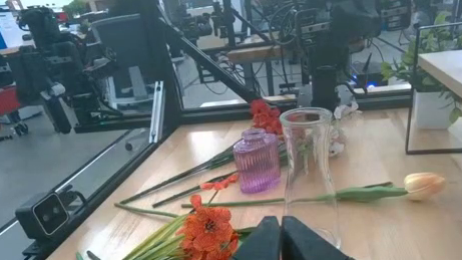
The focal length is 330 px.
1. Tapping the vase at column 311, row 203 on its right edge sends it which way, away from the centre or toward the centre of the image?
toward the centre
2. From the wrist camera's view, which side of the vase faces toward the gripper: left or right?
left
